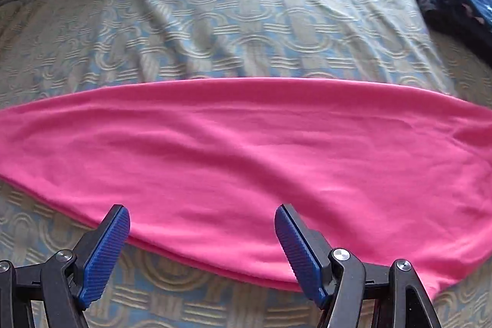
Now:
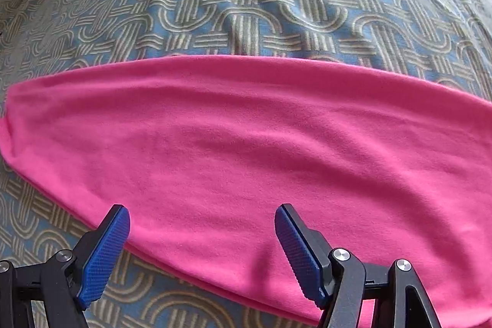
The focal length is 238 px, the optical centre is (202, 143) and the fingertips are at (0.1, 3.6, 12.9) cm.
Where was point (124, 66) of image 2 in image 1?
[78, 96]
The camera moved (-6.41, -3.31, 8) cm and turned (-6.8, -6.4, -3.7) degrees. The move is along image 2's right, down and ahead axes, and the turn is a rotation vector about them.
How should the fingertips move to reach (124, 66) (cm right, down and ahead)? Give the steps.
In image 1: (78, 96)
Lens distortion: too large to triangulate
Estimated depth ≈ 18.9 cm
Right of the camera ≈ -6.8 cm
Down from the camera ≈ -6.6 cm
From the fingertips = (right, down, depth) - fingertips = (-6.8, -6.6, 18.9) - (0.1, 3.6, 12.9) = (-6.9, -10.2, 6.0) cm
Would the fingertips close on that exact spot? no
